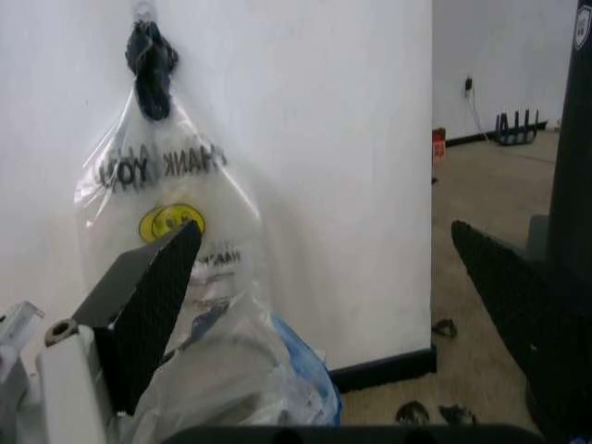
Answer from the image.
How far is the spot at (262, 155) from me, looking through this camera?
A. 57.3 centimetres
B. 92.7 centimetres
A. 57.3 centimetres
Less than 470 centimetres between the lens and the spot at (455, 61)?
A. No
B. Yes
B. Yes
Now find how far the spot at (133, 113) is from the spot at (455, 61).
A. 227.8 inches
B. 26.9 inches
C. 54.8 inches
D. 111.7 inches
D. 111.7 inches
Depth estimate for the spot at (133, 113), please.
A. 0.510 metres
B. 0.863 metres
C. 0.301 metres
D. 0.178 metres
A. 0.510 metres
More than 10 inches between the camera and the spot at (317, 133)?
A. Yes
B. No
A. Yes
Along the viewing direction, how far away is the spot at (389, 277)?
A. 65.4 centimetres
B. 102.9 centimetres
A. 65.4 centimetres
